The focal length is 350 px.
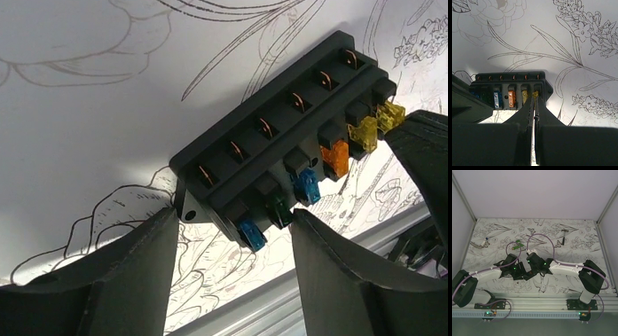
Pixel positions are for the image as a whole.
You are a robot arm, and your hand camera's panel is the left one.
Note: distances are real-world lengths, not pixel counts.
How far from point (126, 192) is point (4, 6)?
70 millimetres

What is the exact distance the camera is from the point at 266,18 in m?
0.124

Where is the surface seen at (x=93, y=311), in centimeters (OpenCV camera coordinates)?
(-2.4, 2.7, 6.5)

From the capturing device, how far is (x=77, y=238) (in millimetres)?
131

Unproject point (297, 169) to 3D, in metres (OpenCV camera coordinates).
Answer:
(0.028, 0.001, 0.129)

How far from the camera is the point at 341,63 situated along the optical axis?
14.5 cm

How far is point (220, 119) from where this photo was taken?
0.138m

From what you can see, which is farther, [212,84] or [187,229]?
[187,229]

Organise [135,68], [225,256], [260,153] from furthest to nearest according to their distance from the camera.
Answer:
[225,256], [260,153], [135,68]

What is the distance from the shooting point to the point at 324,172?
5.91 inches

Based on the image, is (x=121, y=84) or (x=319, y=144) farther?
(x=319, y=144)

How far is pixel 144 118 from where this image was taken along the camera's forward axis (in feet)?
0.390

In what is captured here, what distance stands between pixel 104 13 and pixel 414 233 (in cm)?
40.1

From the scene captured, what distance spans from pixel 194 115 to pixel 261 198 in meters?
0.040

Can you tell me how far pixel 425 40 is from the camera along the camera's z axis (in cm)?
19.3

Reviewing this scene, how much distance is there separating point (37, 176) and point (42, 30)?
0.044 metres

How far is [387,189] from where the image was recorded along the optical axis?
28.8cm
